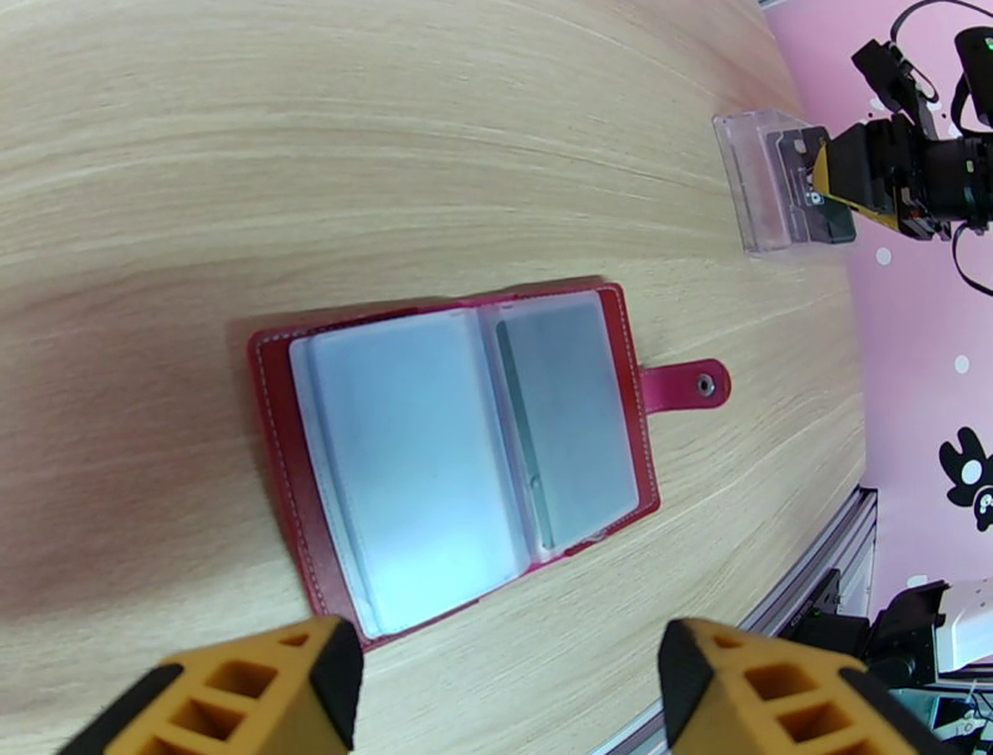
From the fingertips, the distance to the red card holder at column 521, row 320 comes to 12.1 cm.
